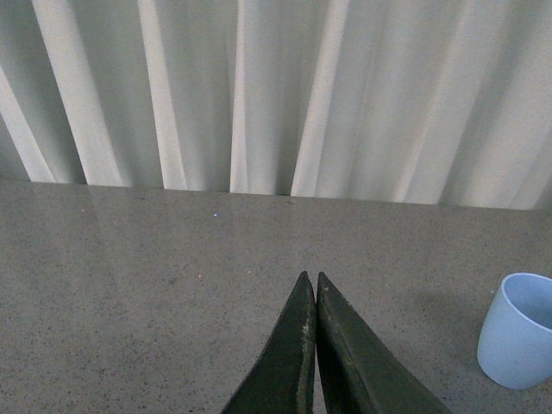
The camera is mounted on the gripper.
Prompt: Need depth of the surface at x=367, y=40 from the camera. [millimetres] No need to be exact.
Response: 510 mm

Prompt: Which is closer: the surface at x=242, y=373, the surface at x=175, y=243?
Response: The surface at x=242, y=373

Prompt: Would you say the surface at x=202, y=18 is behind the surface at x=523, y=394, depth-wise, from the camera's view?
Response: Yes

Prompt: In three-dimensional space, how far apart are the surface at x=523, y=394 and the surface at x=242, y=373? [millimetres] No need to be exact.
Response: 286 mm

